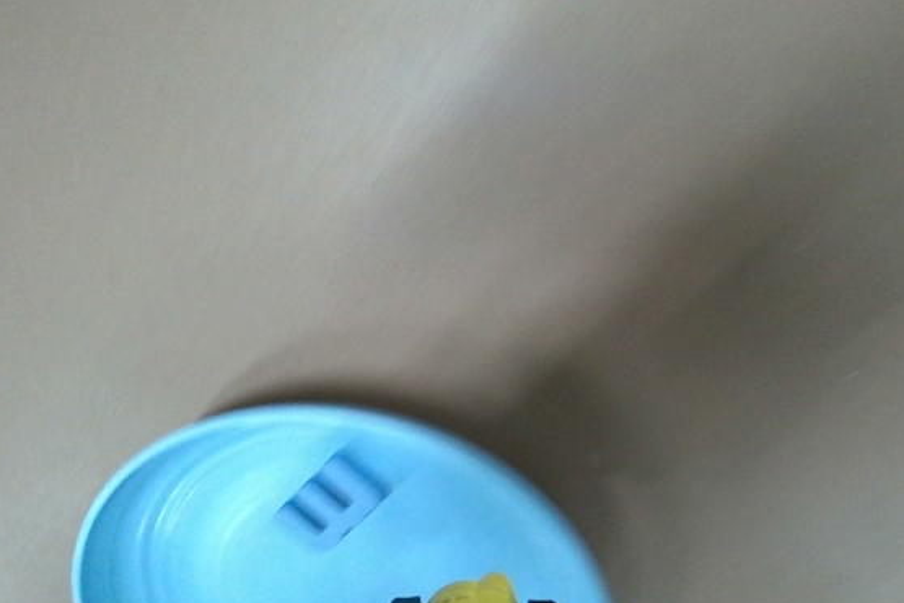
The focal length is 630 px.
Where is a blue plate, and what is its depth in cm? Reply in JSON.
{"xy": [204, 592], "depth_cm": 24.9}
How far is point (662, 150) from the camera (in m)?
0.181
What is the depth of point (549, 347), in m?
0.207
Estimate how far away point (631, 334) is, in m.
0.204
